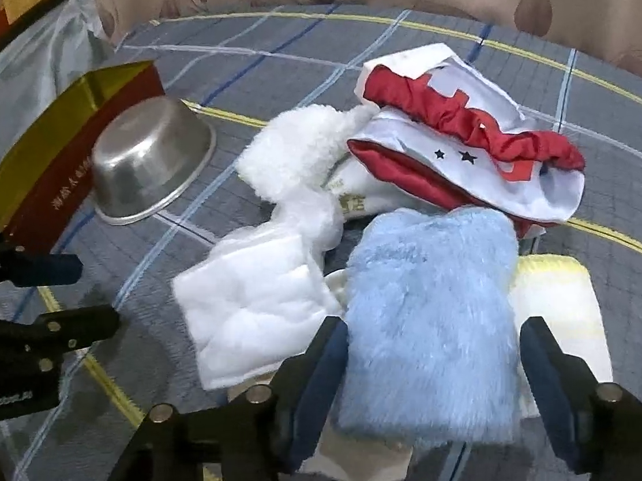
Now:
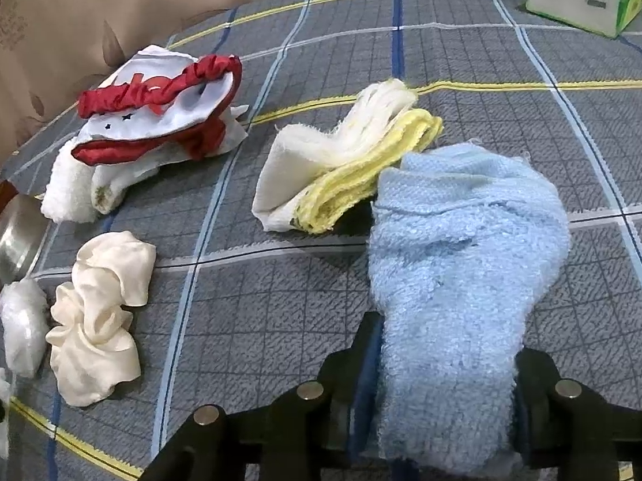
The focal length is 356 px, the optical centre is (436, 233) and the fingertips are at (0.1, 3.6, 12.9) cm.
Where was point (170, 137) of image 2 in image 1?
[516, 217]
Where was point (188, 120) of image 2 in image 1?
[549, 215]
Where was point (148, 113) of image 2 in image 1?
[493, 169]
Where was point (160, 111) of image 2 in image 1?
[503, 174]
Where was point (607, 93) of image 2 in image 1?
out of view
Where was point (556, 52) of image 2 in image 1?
out of view
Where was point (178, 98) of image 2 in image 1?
[532, 173]
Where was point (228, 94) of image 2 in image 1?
[581, 201]
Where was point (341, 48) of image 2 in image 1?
[619, 164]
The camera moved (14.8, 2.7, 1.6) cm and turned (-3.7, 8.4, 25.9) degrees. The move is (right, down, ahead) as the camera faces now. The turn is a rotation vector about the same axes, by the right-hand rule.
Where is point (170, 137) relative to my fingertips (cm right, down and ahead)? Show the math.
Same point in image 1: (516, 217)
Lens distortion: too large to triangulate
Estimated depth ≈ 14.8 cm
Right of the camera ≈ -14.4 cm
Down from the camera ≈ -5.2 cm
From the fingertips = (right, down, depth) − fingertips = (-14.4, -5.2, 14.8) − (0.1, 3.6, 12.9) = (-14.5, -8.8, 1.9) cm
Between the fingers? no
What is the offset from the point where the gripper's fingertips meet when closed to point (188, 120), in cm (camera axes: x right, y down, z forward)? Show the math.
Same point in image 1: (549, 215)
Lens distortion: too large to triangulate
Estimated depth ≈ 14.7 cm
Right of the camera ≈ -13.0 cm
Down from the camera ≈ -5.9 cm
From the fingertips = (right, down, depth) − fingertips = (-13.0, -5.9, 14.7) − (0.1, 3.6, 12.9) = (-13.1, -9.5, 1.8) cm
Between the fingers? no
